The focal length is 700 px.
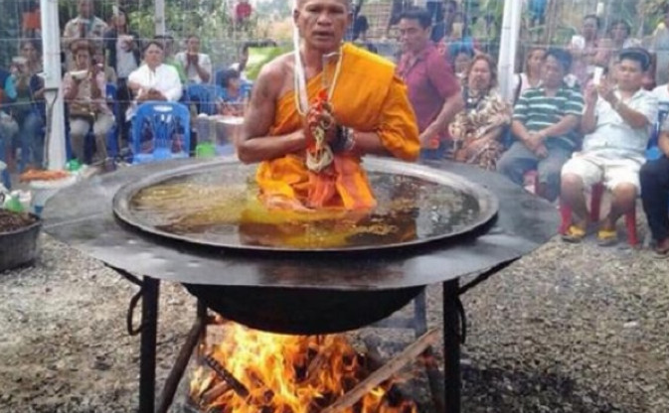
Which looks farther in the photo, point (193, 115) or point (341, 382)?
point (193, 115)

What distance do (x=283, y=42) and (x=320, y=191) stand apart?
7.94 meters

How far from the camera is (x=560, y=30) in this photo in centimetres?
872

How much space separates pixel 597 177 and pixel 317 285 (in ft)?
18.7

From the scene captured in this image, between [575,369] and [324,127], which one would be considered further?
[575,369]

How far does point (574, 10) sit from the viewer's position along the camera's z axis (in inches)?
348

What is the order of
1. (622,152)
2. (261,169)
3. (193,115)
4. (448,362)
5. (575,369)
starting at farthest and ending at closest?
(193,115) → (622,152) → (575,369) → (261,169) → (448,362)

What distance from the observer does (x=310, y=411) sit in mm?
3223

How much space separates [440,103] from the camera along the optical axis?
682 centimetres

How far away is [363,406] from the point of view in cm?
329

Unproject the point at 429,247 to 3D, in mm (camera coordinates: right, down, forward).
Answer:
(325, 140, 2376)

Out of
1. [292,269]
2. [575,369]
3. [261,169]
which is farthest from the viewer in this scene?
[575,369]

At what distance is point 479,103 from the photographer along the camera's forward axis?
7.55 metres

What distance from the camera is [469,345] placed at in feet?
14.3

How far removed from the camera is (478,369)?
399 cm

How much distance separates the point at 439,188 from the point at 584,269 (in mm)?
3068

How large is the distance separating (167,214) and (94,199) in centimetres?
34

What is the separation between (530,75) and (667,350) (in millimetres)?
4076

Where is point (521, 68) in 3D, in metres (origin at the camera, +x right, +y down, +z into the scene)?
(2.21, -1.63, 8.26)

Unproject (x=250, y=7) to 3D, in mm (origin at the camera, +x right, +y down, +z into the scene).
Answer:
(-1390, -3277, 11418)

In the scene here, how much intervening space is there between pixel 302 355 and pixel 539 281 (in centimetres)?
283

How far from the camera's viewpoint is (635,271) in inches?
237

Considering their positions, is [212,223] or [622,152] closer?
[212,223]
